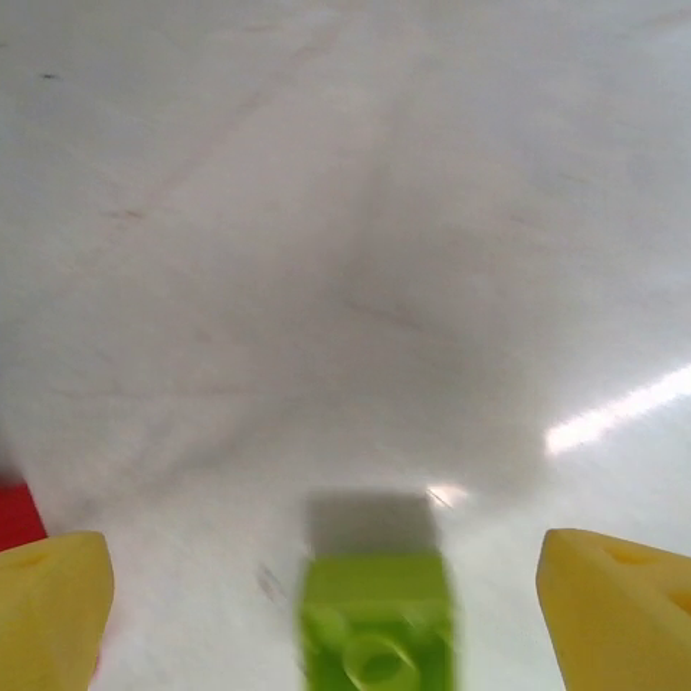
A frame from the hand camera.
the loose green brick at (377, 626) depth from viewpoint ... 11 cm.
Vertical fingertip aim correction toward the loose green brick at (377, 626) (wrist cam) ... Down.
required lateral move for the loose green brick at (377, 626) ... Right.
